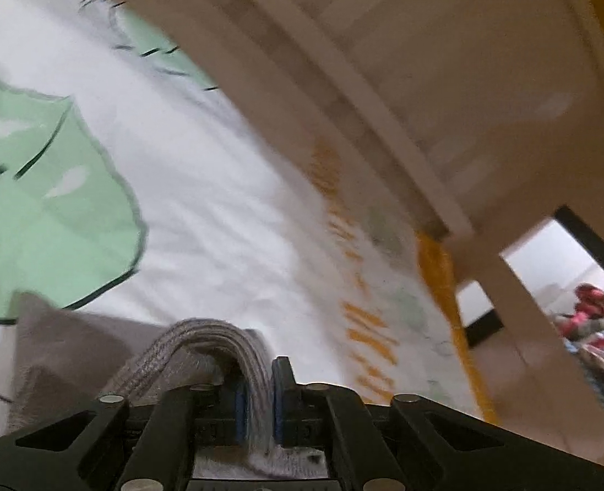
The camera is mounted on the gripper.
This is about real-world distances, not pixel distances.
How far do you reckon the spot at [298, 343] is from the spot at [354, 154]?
roughly 74.7cm

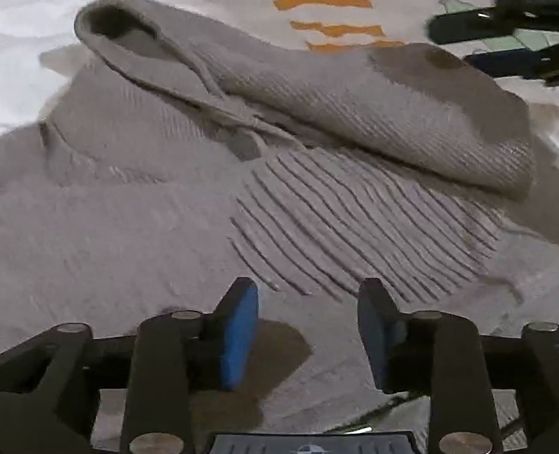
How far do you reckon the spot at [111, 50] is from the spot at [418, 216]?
roughly 16.4cm

